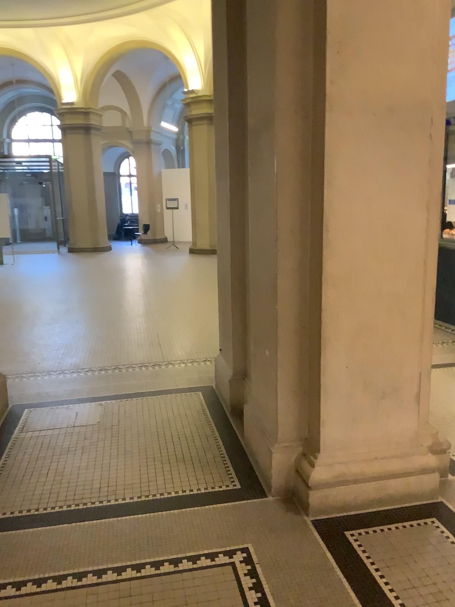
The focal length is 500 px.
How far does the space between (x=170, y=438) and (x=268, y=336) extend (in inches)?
42.6

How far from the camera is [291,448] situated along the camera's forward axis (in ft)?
8.77

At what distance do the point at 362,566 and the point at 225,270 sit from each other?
2.14m

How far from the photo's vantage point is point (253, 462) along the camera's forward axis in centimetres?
301

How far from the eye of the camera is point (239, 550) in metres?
2.24

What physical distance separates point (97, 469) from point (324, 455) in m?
1.34

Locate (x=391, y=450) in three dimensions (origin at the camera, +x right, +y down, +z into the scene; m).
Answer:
(0.85, 0.80, 2.61)

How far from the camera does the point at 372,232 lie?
7.85 ft

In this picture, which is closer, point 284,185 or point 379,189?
point 379,189

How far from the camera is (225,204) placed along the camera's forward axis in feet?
11.7

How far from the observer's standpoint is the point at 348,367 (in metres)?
2.49

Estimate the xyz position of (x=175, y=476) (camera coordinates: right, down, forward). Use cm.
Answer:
(-29, 102, 287)

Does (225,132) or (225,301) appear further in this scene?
(225,301)

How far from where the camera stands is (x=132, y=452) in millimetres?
3145

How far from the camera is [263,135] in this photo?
2.63 metres

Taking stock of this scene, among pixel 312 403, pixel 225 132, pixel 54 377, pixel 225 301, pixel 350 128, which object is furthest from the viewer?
pixel 54 377

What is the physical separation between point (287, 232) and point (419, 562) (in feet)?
5.26

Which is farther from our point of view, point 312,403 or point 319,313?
point 312,403

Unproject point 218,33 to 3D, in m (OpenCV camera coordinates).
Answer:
(-0.06, -1.81, 3.46)

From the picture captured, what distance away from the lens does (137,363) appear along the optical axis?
15.9 feet

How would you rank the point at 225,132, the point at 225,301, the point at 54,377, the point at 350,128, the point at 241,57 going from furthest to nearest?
1. the point at 54,377
2. the point at 225,301
3. the point at 225,132
4. the point at 241,57
5. the point at 350,128

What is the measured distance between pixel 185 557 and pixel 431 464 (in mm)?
1355

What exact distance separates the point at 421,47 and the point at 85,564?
2710 mm
